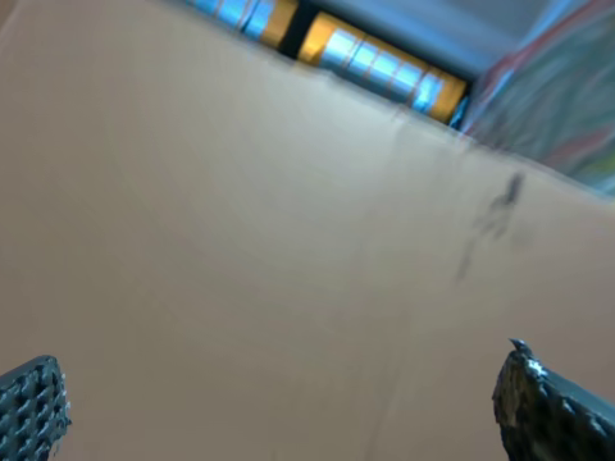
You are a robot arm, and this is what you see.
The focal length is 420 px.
Operator: ok so pixel (276, 386) and pixel (478, 315), which one is further away from the camera in this shot
Robot: pixel (478, 315)
Operator: Range to pixel (4, 310)? Report lengths in inches.
Robot: 22.3 in
Operator: Where along the depth axis is pixel (168, 42), counting from the camera? Report lengths in inches.
Robot: 27.2 in
